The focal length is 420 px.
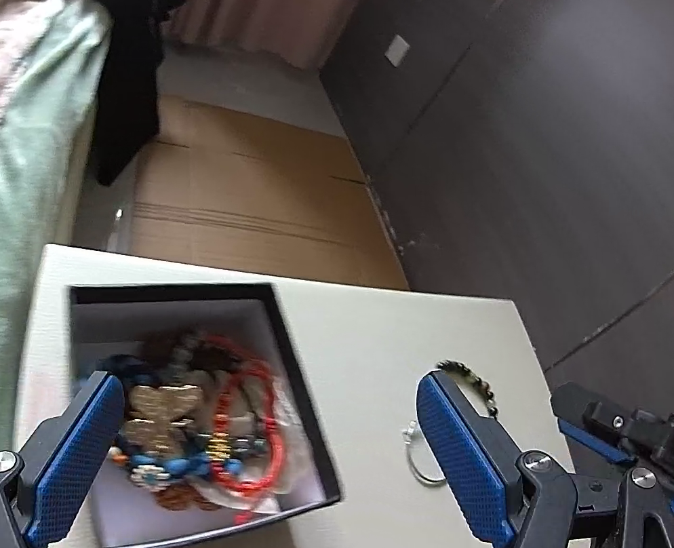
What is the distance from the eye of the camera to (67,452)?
69 mm

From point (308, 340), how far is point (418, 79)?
1.06 m

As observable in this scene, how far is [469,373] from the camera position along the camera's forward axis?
333 mm

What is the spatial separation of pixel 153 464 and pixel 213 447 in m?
0.03

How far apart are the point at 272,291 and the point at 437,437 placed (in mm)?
127

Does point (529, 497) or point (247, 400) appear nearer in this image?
point (529, 497)

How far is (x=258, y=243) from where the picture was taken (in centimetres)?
92.5

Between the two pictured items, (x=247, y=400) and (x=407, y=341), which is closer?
(x=247, y=400)

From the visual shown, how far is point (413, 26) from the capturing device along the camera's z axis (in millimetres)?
1128

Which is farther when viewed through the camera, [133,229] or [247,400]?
[133,229]

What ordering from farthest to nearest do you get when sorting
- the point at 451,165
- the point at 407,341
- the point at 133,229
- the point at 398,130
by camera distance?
the point at 398,130 → the point at 451,165 → the point at 133,229 → the point at 407,341

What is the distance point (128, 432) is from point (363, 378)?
16.6 centimetres

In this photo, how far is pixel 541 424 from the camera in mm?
347

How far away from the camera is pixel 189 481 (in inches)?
6.40

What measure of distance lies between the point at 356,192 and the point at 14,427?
1147mm

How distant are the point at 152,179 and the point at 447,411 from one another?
3.077 feet

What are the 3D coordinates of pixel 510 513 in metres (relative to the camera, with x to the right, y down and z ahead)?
(0.037, 0.047, 0.069)

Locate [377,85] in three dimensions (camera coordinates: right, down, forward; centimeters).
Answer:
(15.0, -61.6, 127.7)

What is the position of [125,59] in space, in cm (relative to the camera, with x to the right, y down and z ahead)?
(-36.3, -38.5, 59.9)

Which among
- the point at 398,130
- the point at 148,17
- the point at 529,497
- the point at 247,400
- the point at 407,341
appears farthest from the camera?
the point at 398,130

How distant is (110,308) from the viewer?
0.17m

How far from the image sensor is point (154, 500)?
158 mm

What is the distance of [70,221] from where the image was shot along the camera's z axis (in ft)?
1.66
